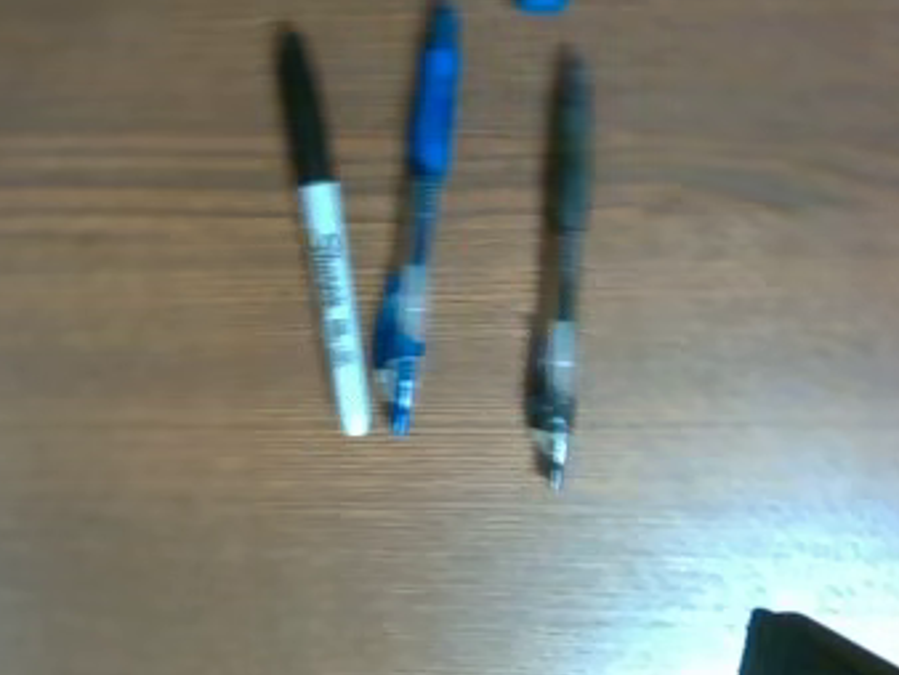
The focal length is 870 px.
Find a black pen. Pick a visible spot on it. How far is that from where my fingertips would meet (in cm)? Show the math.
Where the fingertips would meet: pixel (331, 654), depth ≈ 9.5 cm
Black pen: pixel (307, 139), depth ≈ 28.9 cm
Forward = object depth - fingertip depth = 28.9 - 9.5 = 19.4 cm
Right of the fingertips ≈ -0.8 cm
Down from the fingertips ≈ -10.1 cm
Distance = √(forward² + right² + down²) = √(19.4² + (-0.8)² + (-10.1)²) = 21.9 cm
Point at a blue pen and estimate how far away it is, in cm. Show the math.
Position in the image: (402, 322)
Opposite edges: (389, 414), (447, 4)
Size in the image = √((447 - 389)² + (414 - 4)²) = 414 px
Real size ≈ 14.0 cm
Depth = focal length · real size / size in the image = 870 · 14.0 / 414 = 29.4 cm
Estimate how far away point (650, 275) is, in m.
0.29
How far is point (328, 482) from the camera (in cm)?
30.9
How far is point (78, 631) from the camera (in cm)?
32.1
